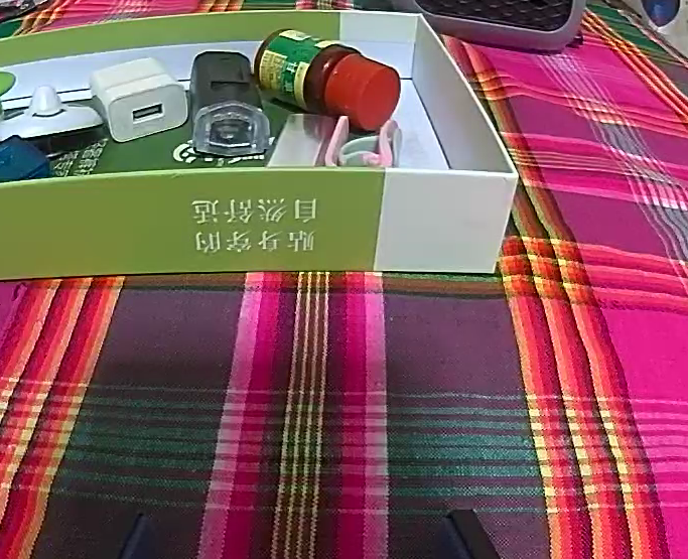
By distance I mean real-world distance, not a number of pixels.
| direct distance the spot at (20, 456)–the spot at (361, 306) | 97mm |
| the spot at (563, 122) depth | 267mm |
| the spot at (20, 456) camera distance | 127mm |
| viewer distance to the spot at (345, 518) | 123mm |
| estimated depth of the spot at (361, 306) | 170mm |
| the spot at (154, 123) depth from viewpoint | 235mm |
